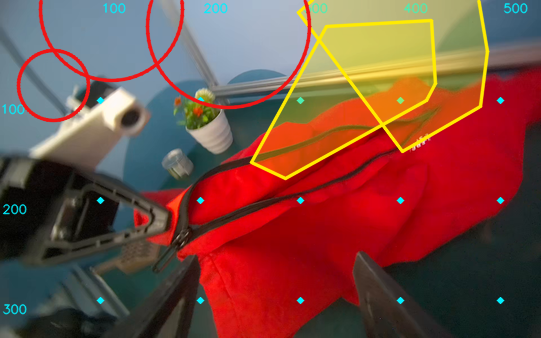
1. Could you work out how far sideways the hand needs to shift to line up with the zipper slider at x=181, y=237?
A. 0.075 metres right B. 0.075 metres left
B.
